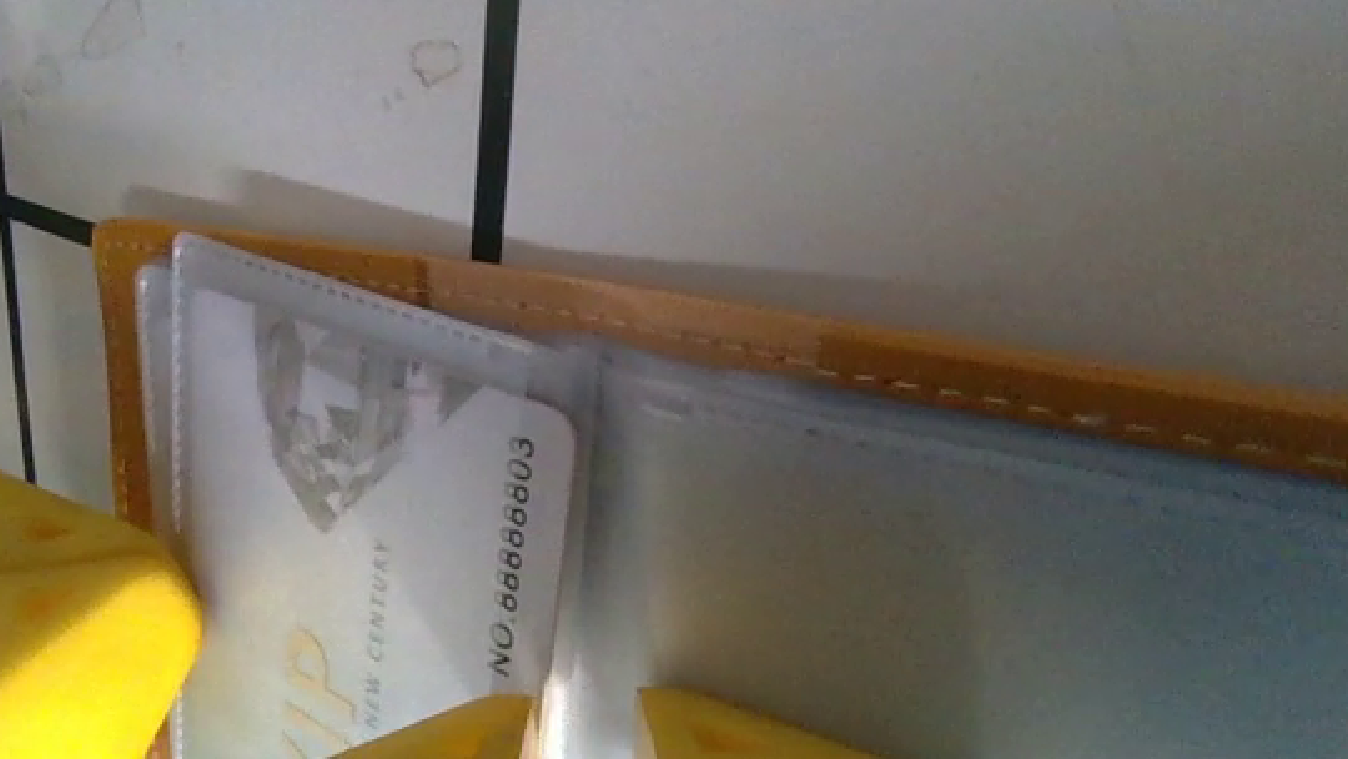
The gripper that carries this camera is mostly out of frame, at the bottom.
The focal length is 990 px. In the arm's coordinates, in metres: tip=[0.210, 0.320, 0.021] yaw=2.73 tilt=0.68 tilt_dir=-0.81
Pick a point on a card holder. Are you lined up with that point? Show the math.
Card holder: pixel (1079, 607)
Spot straight below the gripper: (600, 730)
Offset right in the picture ≈ 0.040 m
Offset up in the picture ≈ 0.022 m
Picture right, in the arm's axes = (cos(yaw), sin(yaw)) = (cos(2.73), sin(2.73)) = (-0.916, 0.400)
Picture up, in the arm's axes = (-sin(yaw), cos(yaw)) = (-0.400, -0.916)
Move = offset right × picture right + offset up × picture up = 0.040 × (-0.916, 0.400) + 0.022 × (-0.400, -0.916) = (-0.045, -0.004) m
Target = tip + move = (0.210, 0.320) + (-0.045, -0.004) = (0.165, 0.316) m
Length of the move = √((-0.045)² + (-0.004)²) = 0.045 m
Lined up (within 0.02 m)? 0.045 ≥ 0.02, so no
